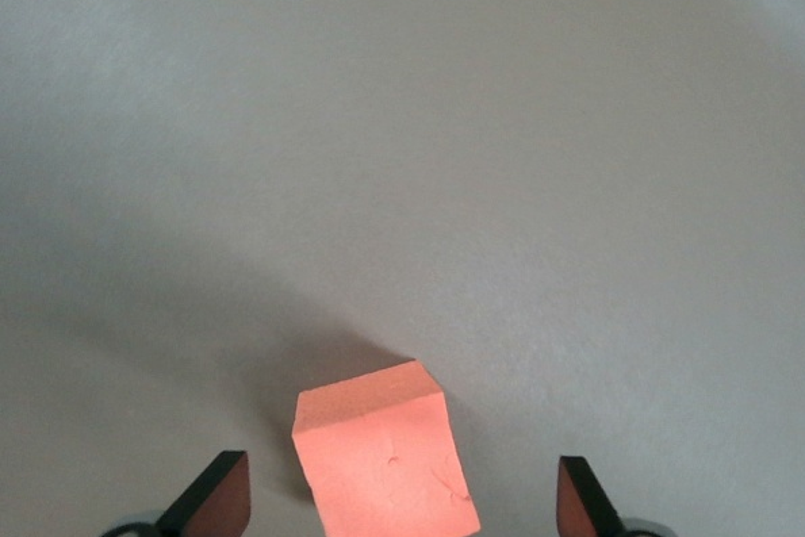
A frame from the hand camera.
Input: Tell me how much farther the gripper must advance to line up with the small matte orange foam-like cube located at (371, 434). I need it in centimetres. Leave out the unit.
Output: 2.8
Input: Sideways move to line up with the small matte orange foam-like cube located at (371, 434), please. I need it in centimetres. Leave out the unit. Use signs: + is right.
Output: -1.4
